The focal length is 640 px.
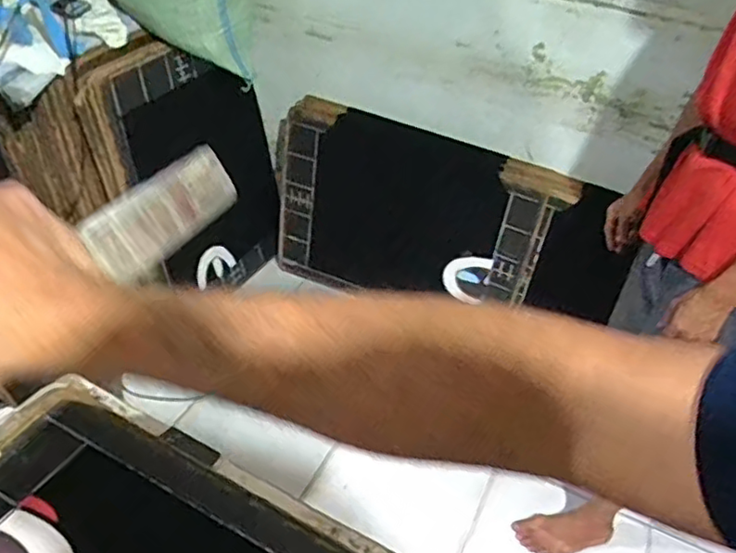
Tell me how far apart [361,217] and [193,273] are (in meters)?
0.559

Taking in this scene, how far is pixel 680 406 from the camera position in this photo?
0.259 meters

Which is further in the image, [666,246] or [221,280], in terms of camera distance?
[221,280]

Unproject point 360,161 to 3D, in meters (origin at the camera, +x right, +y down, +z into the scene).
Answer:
(-0.024, -0.343, 1.916)

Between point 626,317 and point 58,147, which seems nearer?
point 626,317

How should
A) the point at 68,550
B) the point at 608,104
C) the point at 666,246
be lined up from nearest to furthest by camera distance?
the point at 68,550 → the point at 666,246 → the point at 608,104

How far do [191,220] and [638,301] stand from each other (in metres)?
1.113

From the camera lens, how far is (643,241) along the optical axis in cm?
115.8

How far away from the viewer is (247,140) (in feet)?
6.641

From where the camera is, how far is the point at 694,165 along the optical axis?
1088mm

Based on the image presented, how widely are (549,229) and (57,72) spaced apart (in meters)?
1.276

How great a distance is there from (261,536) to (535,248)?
128.3cm

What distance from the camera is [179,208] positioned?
40.8cm

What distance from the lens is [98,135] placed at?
1.556m

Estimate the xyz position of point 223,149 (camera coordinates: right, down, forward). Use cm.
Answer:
(-45.4, -39.9, 201.6)

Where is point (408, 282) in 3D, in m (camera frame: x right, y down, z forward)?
(0.132, 0.020, 2.087)

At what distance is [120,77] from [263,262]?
0.816 metres

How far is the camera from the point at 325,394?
0.298 metres

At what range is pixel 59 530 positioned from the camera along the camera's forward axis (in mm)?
687

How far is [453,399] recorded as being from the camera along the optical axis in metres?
0.285

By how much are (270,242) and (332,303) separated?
1.912m

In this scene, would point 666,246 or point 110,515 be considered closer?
point 110,515

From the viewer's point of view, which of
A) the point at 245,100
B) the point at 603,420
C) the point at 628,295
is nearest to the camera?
the point at 603,420
